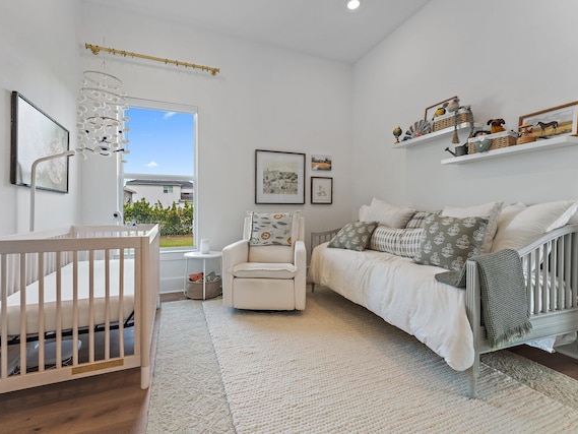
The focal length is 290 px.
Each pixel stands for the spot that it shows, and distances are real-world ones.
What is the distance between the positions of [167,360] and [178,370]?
16 cm

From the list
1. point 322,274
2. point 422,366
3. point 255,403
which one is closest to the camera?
point 255,403

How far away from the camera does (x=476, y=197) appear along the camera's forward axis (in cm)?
248

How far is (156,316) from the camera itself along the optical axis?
8.21ft

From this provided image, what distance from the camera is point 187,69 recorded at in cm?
325

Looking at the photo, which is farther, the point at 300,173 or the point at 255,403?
the point at 300,173

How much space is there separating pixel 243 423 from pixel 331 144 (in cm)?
344

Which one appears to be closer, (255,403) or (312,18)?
(255,403)

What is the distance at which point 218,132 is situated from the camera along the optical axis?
341 cm

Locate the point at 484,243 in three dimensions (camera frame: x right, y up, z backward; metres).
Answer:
(1.27, -0.17, -1.88)

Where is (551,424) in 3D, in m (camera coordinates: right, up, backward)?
(1.15, -0.91, -1.27)

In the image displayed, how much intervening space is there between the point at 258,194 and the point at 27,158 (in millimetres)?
2204

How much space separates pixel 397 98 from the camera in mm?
3332

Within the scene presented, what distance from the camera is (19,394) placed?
4.69 feet

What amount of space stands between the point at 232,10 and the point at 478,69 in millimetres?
2453

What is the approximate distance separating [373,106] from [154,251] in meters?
3.12

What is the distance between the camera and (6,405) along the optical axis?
135 cm

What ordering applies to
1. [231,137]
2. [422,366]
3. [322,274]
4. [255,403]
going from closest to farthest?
[255,403], [422,366], [322,274], [231,137]

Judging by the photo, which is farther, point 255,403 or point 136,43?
point 136,43

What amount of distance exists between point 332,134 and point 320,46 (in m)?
1.10

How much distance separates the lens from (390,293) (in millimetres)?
1966

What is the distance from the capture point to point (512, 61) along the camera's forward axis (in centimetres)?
222

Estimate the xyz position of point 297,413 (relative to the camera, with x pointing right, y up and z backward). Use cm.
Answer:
(4, -91, -132)
